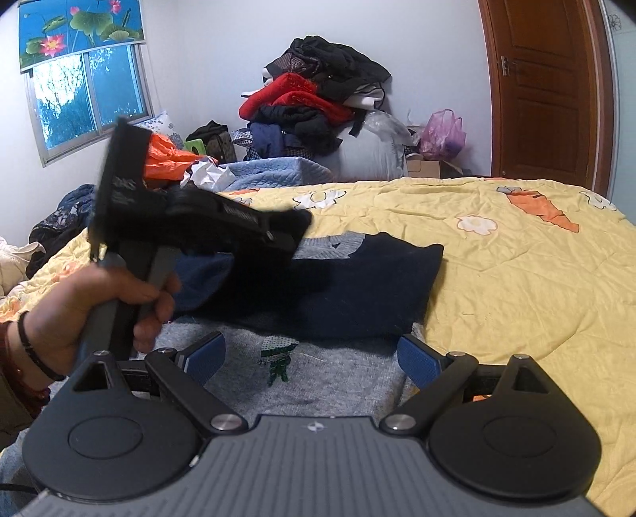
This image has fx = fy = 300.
need distance point <105, 370> to the sweater near <318, 374>
Use metres. 0.175 metres
If you measured from the camera, would the yellow bedcover near <516, 278> or point <400, 253> be closer? The yellow bedcover near <516, 278>
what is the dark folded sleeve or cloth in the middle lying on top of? it's lying on a grey piece of clothing on the bed.
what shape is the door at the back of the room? it's a tall rectangle.
Say whether the sweater near <318, 374> is located less than 0.1 metres from the camera that shot this. Return a boolean. False
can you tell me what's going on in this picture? a hand is holding a black gripper device over some clothes on a bed, with another gripper in the foreground and piles of clothes near the wall.
